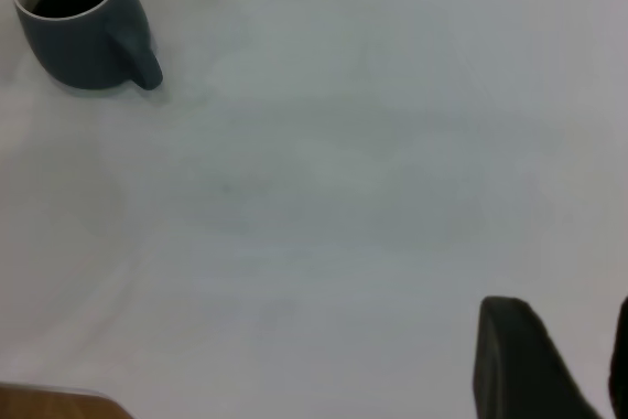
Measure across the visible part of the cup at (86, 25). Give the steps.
True size ≈ 9.1 cm
Edges: (31, 46), (140, 5)
Size in the image = sqrt((140 - 31)^2 + (46 - 5)^2) = 116 px
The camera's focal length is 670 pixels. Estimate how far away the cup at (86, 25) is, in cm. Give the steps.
Depth = focal length * true size / size in the image = 670 * 9.1 / 116 = 52.6 cm
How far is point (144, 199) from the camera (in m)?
0.527
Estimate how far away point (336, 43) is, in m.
0.602
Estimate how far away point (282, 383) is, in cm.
45.8
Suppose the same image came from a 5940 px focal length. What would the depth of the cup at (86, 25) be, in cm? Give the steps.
Depth = focal length * true size / size in the image = 5940 * 9.1 / 116 = 466.0 cm
